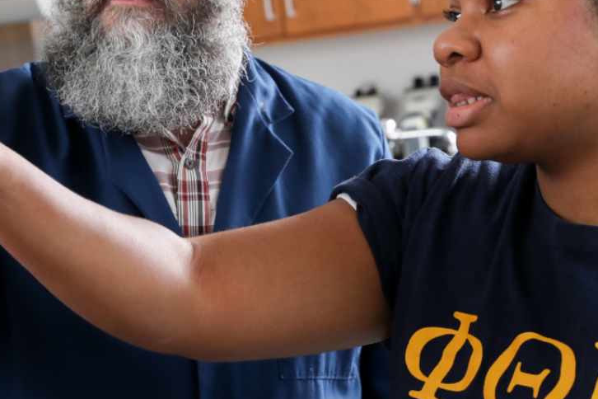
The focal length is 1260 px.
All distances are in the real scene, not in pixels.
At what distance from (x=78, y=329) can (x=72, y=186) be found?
0.54ft

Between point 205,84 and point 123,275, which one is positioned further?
point 205,84

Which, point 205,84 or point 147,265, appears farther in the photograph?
point 205,84

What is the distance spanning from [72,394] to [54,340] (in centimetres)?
6

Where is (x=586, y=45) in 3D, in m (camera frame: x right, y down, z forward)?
(0.22, -0.12, 1.01)

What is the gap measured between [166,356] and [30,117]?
0.96 ft

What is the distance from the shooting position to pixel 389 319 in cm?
118

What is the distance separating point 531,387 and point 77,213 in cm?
37

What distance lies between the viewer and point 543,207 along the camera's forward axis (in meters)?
1.08

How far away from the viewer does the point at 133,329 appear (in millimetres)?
1014

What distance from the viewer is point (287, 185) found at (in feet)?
4.41

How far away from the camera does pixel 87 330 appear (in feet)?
3.94

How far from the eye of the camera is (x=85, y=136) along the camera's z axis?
1306mm

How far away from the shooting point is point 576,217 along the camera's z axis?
105 cm

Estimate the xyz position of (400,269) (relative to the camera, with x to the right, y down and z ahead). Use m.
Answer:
(0.09, 0.06, 1.15)

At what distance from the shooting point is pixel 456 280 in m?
1.08

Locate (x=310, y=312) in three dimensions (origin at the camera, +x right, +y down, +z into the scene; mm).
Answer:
(10, 100, 1115)

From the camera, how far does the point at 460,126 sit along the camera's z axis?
104cm

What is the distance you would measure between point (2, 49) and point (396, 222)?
11.8ft

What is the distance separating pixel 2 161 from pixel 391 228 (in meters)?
0.44
